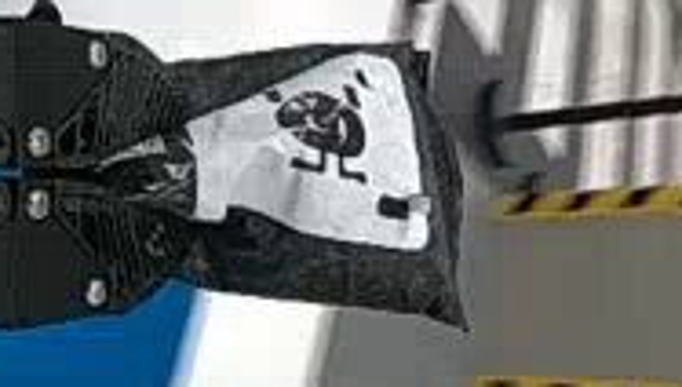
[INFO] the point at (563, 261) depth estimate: 2.41 m
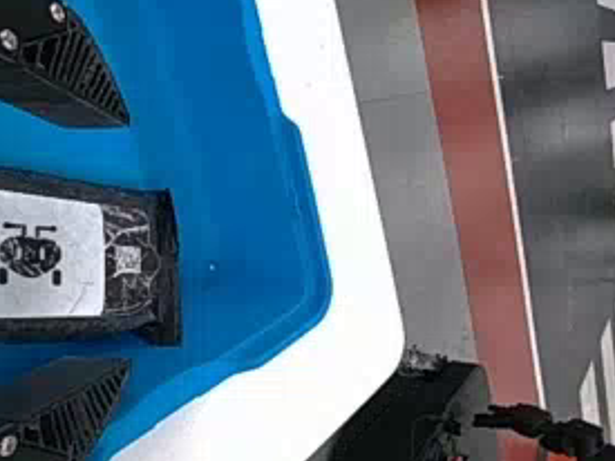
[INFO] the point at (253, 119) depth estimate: 0.28 m
